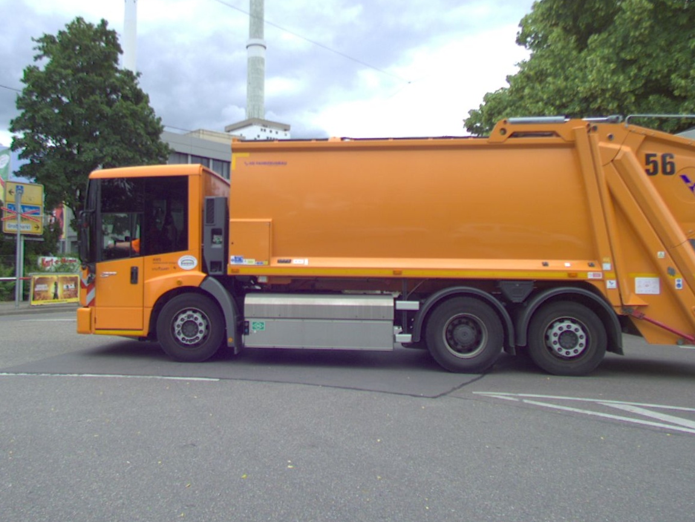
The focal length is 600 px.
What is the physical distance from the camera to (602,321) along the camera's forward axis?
27.5ft

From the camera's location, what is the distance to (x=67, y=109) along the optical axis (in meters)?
22.9

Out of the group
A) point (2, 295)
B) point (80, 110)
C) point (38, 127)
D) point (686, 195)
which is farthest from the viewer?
point (80, 110)

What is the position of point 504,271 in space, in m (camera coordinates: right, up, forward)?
(2.04, -0.13, 8.28)

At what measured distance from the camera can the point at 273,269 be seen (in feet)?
27.7

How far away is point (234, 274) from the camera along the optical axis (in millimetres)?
8634

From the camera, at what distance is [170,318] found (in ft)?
28.2

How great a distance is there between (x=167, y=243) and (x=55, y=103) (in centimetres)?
1947

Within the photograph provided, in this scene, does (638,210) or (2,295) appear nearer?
(638,210)

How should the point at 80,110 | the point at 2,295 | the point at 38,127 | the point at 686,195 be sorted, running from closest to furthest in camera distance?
the point at 686,195, the point at 2,295, the point at 38,127, the point at 80,110

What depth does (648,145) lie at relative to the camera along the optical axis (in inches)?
325

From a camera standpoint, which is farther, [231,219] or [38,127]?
[38,127]

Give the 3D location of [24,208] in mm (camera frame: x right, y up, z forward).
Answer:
(-11398, 1788, 20099)

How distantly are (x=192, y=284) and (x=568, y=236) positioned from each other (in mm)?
5170

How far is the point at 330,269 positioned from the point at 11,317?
36.5 ft

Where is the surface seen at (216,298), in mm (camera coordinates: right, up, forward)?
(-1882, -528, 8488)

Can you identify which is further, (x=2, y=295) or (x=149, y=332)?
(x=2, y=295)

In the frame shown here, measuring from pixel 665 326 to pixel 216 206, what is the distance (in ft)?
20.2

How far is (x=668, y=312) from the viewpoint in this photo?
8.13 meters

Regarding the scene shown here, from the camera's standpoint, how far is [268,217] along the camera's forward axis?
1040 centimetres

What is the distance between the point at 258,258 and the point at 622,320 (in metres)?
4.84

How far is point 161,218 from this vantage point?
35.4 ft

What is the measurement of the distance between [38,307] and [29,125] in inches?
369
